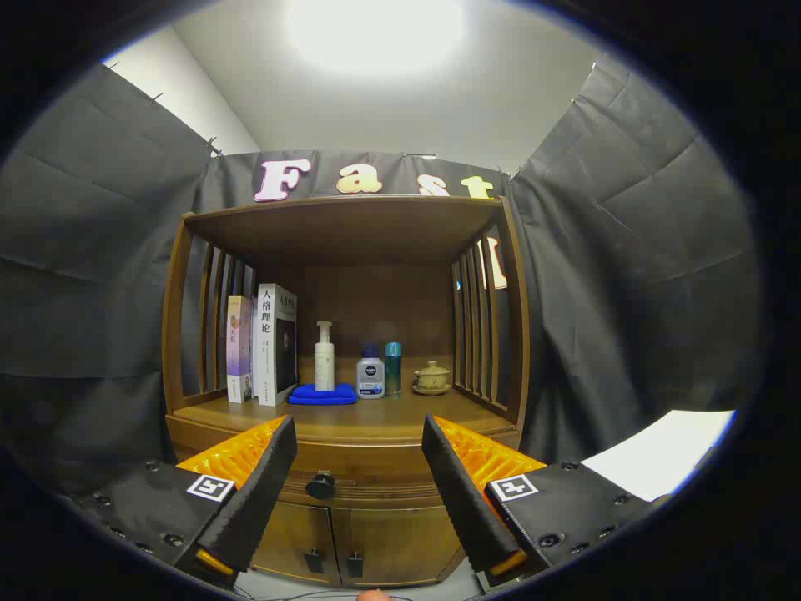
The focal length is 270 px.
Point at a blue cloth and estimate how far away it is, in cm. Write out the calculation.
Pixel: (304, 395)
Endpoints: (291, 393), (355, 393)
Size in the image = 355 - 291 = 64 px
Real size ≈ 12.5 cm
Depth = focal length * real size / size in the image = 270 * 12.5 / 64 = 52.7 cm
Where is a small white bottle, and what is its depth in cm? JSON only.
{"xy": [323, 347], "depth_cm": 57.7}
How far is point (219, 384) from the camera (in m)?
0.492
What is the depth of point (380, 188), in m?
1.264
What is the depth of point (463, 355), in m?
0.605
